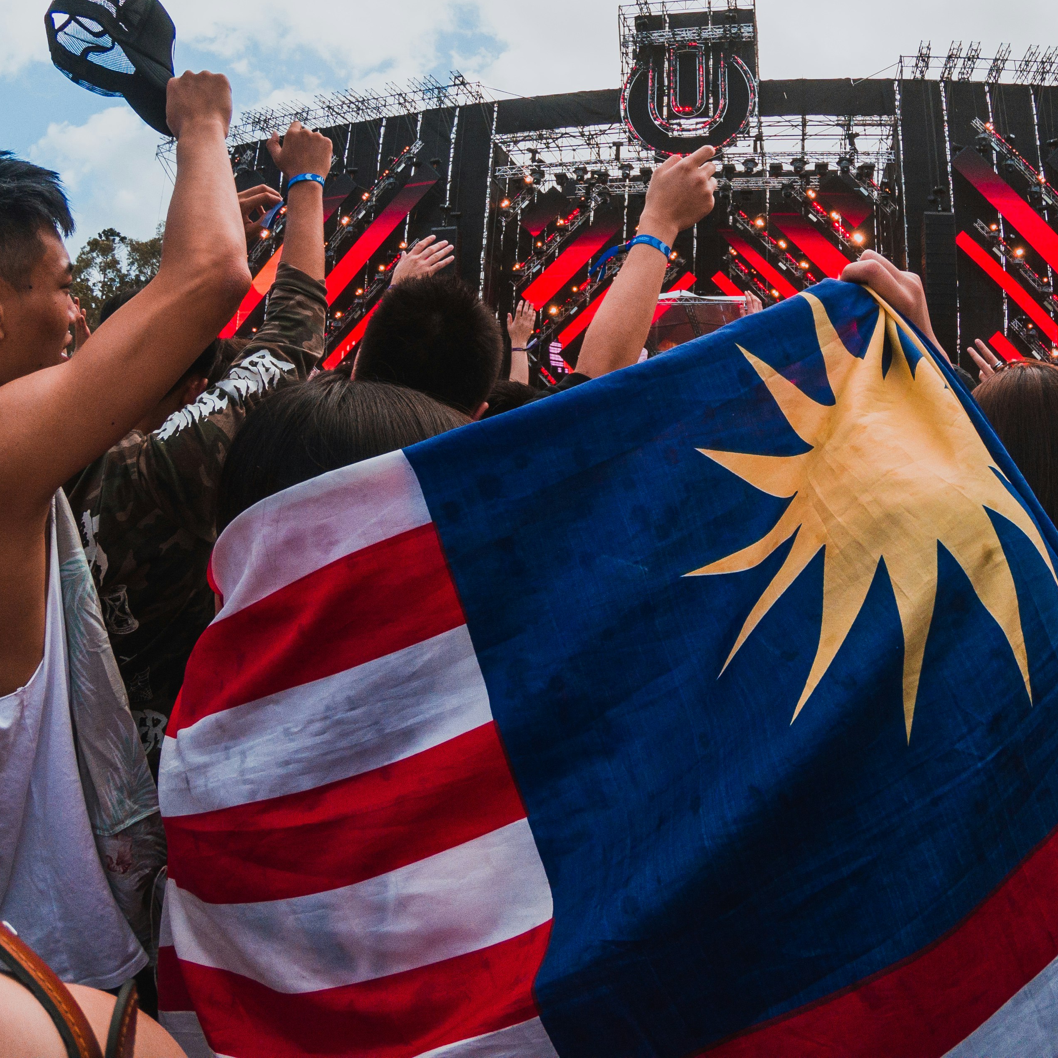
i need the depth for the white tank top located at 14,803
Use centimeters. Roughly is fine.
102
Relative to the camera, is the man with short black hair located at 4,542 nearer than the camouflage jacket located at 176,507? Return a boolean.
true
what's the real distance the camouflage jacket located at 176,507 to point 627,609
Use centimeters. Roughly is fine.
56
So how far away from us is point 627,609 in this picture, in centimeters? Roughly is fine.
100
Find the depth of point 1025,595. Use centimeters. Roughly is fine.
100
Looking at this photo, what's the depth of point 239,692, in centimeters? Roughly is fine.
99
